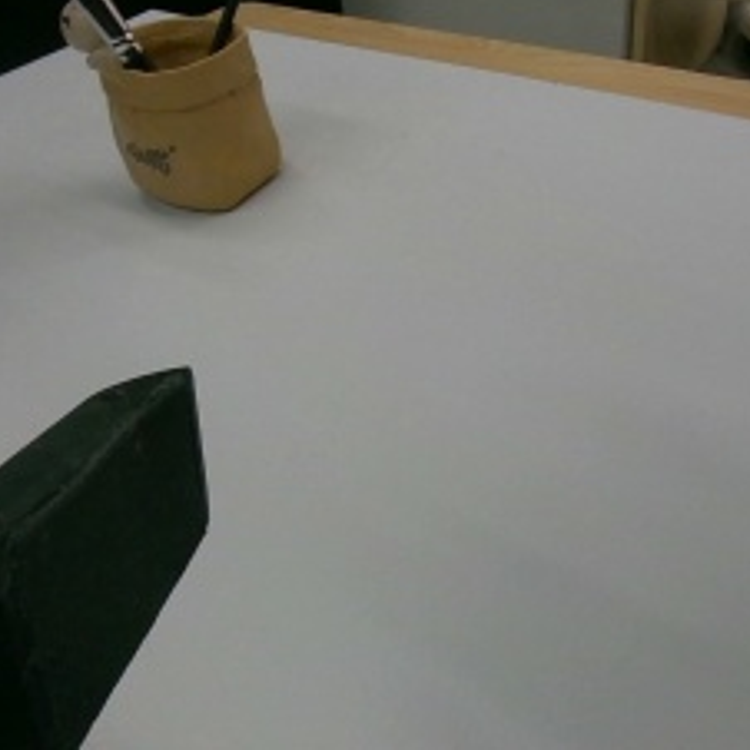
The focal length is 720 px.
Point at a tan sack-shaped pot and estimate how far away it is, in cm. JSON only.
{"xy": [194, 127], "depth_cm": 34.8}
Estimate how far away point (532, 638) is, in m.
0.201
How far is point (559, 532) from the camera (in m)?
0.224
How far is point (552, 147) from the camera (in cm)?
40.1
